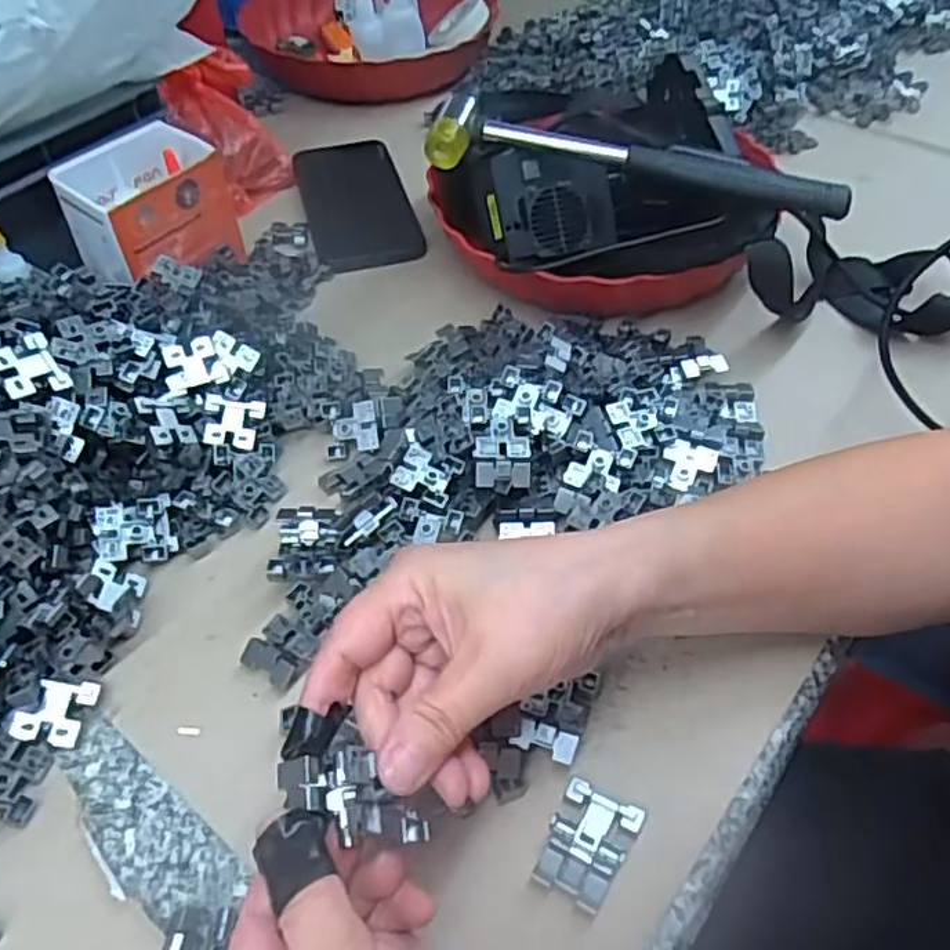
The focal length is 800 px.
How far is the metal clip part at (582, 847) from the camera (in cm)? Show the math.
Edges: (638, 806), (585, 913)
Real size ≈ 4.7 cm
Size in the image = √((638 − 585)² + (913 − 806)²) = 119 px
Depth = focal length × real size / size in the image = 800 × 4.7 / 119 = 31.6 cm
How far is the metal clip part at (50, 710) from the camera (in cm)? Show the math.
Edges: (6, 733), (102, 687)
Real size ≈ 4.6 cm
Size in the image = √((102 − 6)² + (733 − 687)²) = 106 px
Depth = focal length × real size / size in the image = 800 × 4.6 / 106 = 34.7 cm
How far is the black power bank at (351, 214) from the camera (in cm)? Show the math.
Edges: (344, 144), (375, 268)
Real size ≈ 10.0 cm
Size in the image = √((375 − 344)² + (268 − 144)²) = 128 px
Depth = focal length × real size / size in the image = 800 × 10.0 / 128 = 62.5 cm
